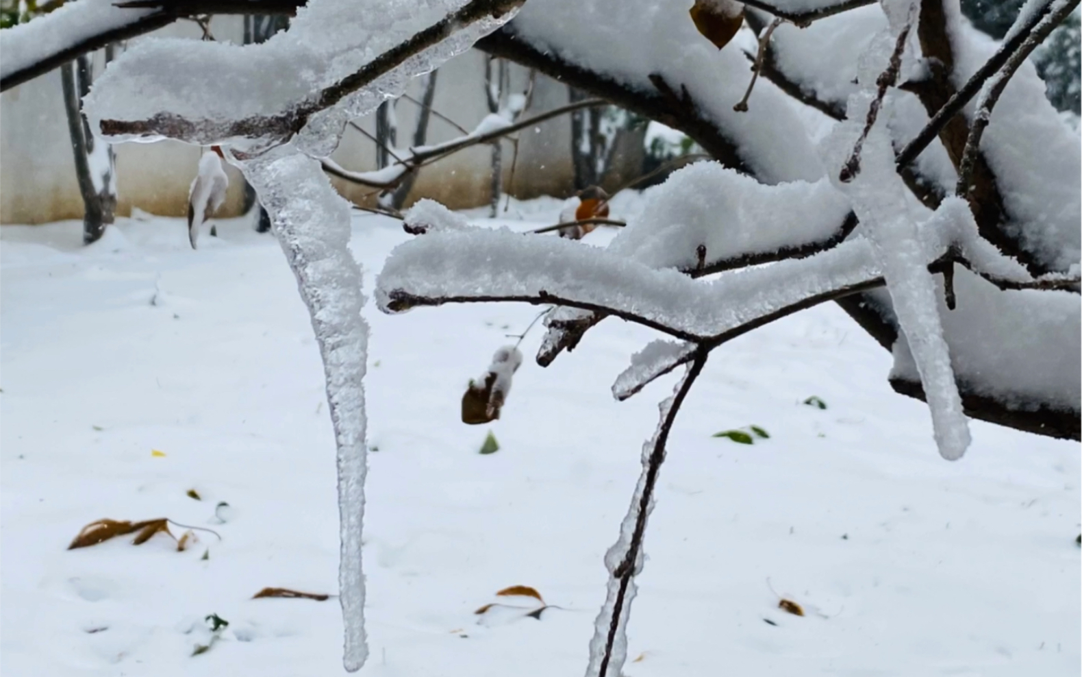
The overall length of the frozen ice sheath seen at (337, 345) works out to 227 mm.
Looking at the brown leaf on snow seen at (118, 530) and the clump of snow seen at (609, 281), what sits nearer the lens is the clump of snow.
Of the frozen ice sheath seen at (337, 345) and the snow-laden branch tip seen at (451, 146), the one sitting further away is the snow-laden branch tip.
